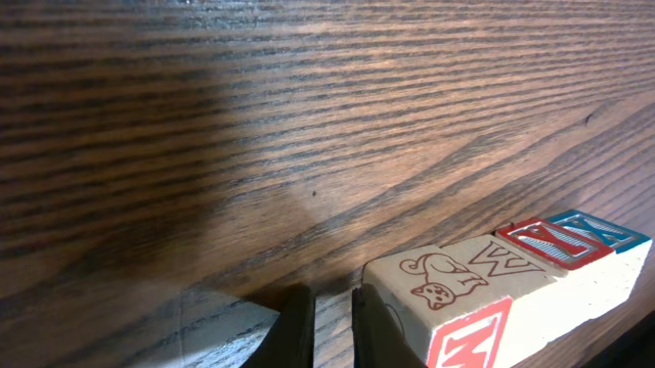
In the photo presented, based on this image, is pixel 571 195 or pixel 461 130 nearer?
pixel 461 130

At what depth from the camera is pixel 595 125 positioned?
14.0 centimetres

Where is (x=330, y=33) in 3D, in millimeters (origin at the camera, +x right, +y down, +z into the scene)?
(0, -34, 74)

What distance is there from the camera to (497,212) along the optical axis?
0.420 feet

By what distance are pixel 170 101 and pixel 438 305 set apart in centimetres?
8.0

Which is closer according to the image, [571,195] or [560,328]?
[560,328]

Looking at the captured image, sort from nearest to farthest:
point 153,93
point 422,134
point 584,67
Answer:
1. point 153,93
2. point 422,134
3. point 584,67

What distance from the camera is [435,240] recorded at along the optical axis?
11.6 cm

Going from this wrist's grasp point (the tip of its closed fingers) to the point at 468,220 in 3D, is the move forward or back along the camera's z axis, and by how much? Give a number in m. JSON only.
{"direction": "forward", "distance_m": 0.026}

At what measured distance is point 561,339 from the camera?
0.21 metres

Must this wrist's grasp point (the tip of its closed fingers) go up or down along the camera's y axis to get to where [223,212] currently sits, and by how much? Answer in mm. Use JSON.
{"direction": "up", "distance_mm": 27}

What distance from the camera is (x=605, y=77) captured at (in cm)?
13.1

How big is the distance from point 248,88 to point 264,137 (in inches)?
0.44

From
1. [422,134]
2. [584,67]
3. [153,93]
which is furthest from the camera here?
[584,67]

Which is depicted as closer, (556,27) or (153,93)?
(153,93)

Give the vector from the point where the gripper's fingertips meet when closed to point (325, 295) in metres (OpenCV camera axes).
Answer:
(0.000, 0.000, 0.005)

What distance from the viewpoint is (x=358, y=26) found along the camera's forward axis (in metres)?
0.08

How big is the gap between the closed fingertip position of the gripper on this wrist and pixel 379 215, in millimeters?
30

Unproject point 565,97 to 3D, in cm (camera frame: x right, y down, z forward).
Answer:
(8.9, -3.3, 12.4)

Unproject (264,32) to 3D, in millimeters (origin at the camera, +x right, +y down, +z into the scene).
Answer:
(-13, -31, 68)

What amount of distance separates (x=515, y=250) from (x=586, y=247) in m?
0.03

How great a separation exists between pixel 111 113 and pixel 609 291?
174 millimetres

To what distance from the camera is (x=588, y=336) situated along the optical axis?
23.1 centimetres

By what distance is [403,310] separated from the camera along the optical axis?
89 millimetres

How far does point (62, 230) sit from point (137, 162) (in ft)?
0.06

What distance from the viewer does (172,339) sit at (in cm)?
8.2

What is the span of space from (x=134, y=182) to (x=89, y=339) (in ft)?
0.12
